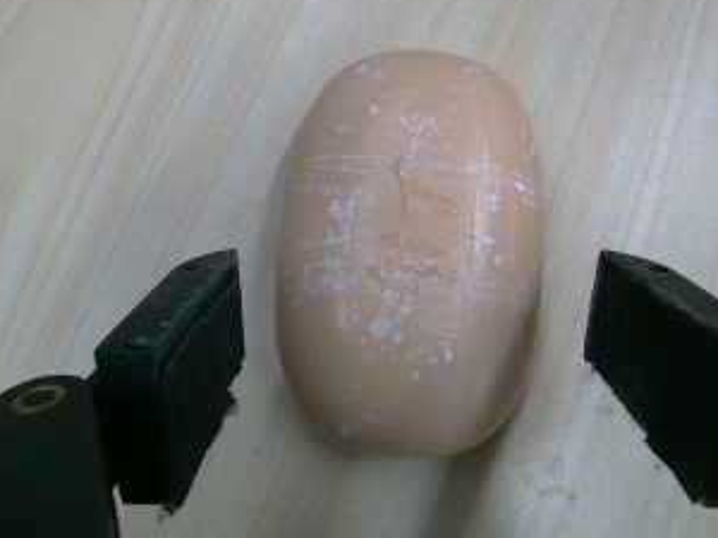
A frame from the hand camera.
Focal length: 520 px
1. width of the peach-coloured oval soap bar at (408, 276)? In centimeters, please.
My estimate is 5.6 centimeters.
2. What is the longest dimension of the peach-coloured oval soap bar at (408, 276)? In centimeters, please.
around 8.9 centimeters
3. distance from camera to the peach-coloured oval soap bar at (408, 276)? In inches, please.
Approximately 4.1 inches.
